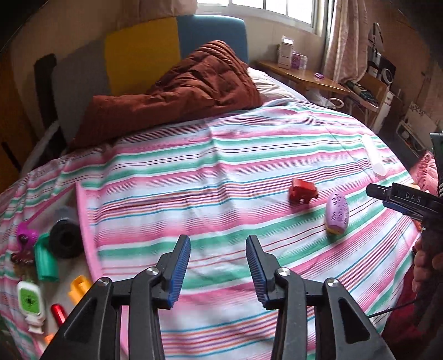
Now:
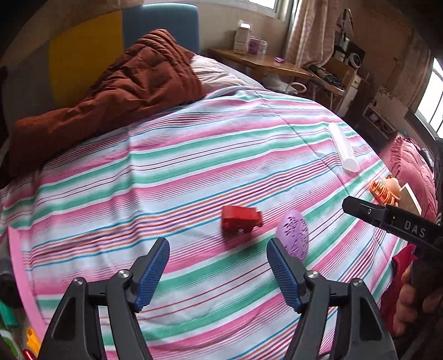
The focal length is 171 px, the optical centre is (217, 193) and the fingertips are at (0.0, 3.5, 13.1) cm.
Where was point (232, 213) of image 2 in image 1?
[299, 184]
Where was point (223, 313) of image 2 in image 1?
[290, 258]
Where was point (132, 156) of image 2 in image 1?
[215, 141]
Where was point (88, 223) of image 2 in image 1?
[176, 185]
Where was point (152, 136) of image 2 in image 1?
[228, 129]
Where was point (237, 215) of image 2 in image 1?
[303, 185]
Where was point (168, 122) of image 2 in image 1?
[239, 120]
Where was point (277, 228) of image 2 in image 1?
[326, 203]
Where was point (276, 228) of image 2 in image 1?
[325, 203]
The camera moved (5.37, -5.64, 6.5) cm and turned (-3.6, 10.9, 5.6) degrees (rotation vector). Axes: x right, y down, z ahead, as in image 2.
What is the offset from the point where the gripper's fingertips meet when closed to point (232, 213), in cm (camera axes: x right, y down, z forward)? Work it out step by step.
In image 1: (299, 184)
Lens distortion: small
With the camera's turn undone = (299, 184) rotated by (3.6, -10.9, -5.6) degrees = (261, 168)
Parallax in y = 168 - 213 = -45 px
Pixels from centre = 168 - 193 = -25 px
Depth = (focal length * move down - pixels from centre * move ahead) / parallax = (171 * (-5.64) - (-25) * 6.5) / (-45) = (-964.44 - (-162.5)) / (-45) = -801.94 / (-45) = 17.8 cm
Right of the camera = (x - centre x) * depth / focal length = (232 - 217) * 17.8 / 171 = 1.6 cm
Down from the camera = (y - centre y) * depth / focal length = (213 - 193) * 17.8 / 171 = 2.1 cm
From the fingertips = (right, down, depth) - fingertips = (1.6, 2.1, 17.8) - (0.0, 3.5, 13.1) = (1.6, -1.4, 4.7) cm
If I closed now, would that point be between the fingertips? no
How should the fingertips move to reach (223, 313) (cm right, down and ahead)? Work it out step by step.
In image 1: (290, 258)
Lens distortion: too large to triangulate
Estimated depth: about 13.7 cm
Right of the camera: about 0.5 cm
Down from the camera: about 11.6 cm
From the fingertips = (right, down, depth) - fingertips = (0.5, 11.6, 13.7) - (0.0, 3.5, 13.1) = (0.5, 8.1, 0.6) cm
If I closed now, would that point be between the fingertips? no
